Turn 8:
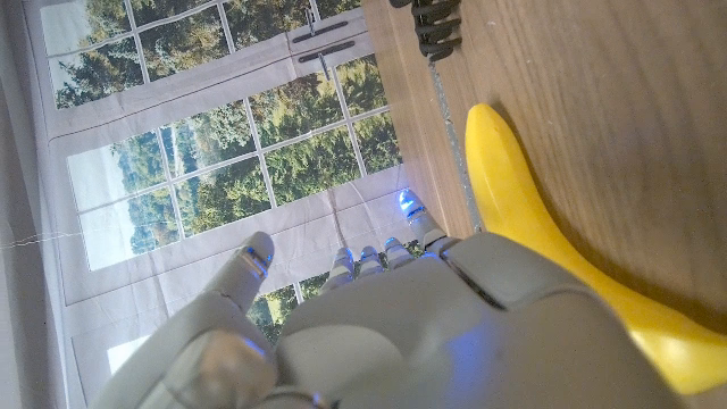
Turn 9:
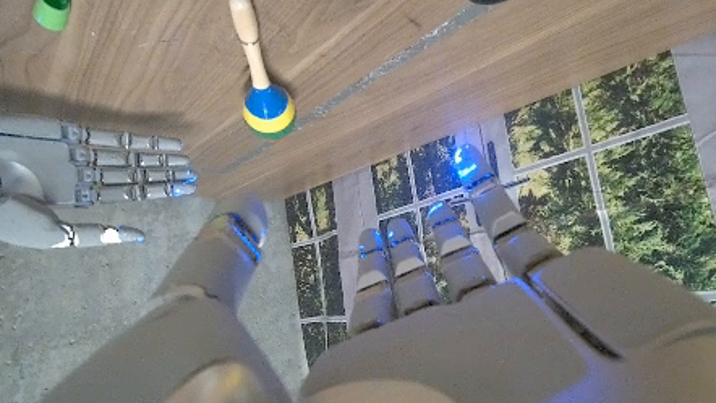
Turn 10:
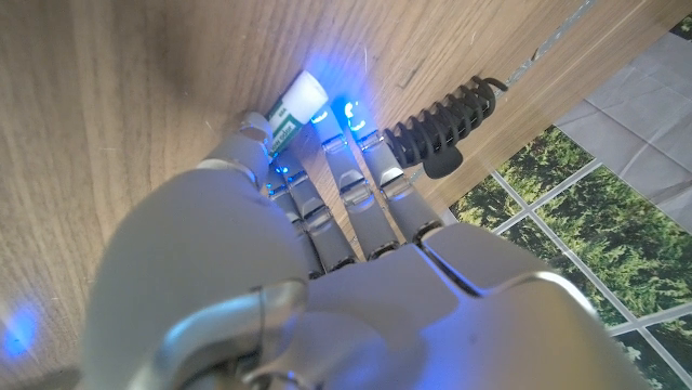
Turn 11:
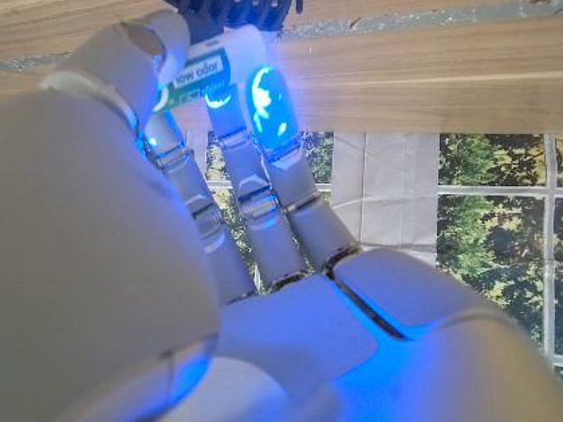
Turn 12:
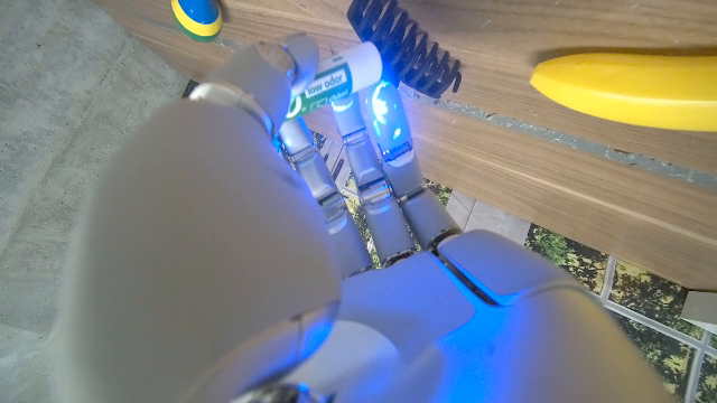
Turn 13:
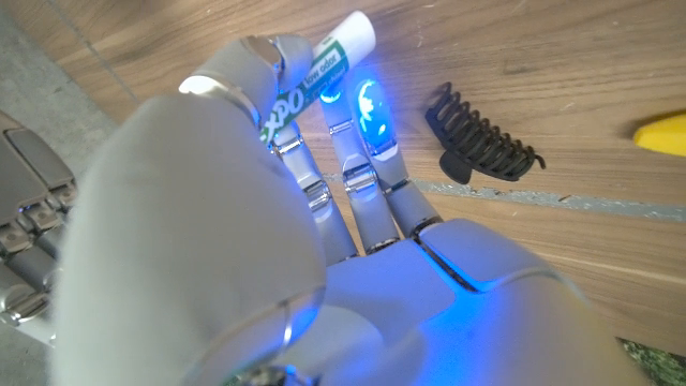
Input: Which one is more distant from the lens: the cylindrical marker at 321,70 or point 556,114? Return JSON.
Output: {"answer": "point 556,114"}
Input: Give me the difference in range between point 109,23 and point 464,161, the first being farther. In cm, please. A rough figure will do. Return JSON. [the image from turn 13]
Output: {"answer_cm": 14}
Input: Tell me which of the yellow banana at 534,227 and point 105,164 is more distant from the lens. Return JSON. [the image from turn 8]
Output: {"answer": "point 105,164"}
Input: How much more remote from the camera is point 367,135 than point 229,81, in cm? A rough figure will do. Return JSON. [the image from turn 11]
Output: {"answer_cm": 37}
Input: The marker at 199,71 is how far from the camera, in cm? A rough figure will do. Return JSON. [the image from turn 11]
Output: {"answer_cm": 13}
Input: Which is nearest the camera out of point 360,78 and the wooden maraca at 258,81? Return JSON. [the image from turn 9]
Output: {"answer": "wooden maraca at 258,81"}
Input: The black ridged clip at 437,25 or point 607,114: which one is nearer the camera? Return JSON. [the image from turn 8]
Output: {"answer": "point 607,114"}
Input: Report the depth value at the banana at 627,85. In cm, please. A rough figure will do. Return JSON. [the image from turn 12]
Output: {"answer_cm": 15}
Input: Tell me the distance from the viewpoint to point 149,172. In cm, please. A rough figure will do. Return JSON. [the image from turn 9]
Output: {"answer_cm": 48}
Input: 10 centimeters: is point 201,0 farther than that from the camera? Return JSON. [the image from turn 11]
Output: {"answer": true}
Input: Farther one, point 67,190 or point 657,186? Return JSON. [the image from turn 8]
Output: {"answer": "point 67,190"}
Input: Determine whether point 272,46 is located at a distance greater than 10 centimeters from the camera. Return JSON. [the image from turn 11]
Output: {"answer": true}
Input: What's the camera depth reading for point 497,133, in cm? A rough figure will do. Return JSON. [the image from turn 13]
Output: {"answer_cm": 23}
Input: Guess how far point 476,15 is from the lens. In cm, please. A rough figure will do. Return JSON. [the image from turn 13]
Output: {"answer_cm": 18}
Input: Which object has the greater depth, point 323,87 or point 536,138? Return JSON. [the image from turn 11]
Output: {"answer": "point 536,138"}
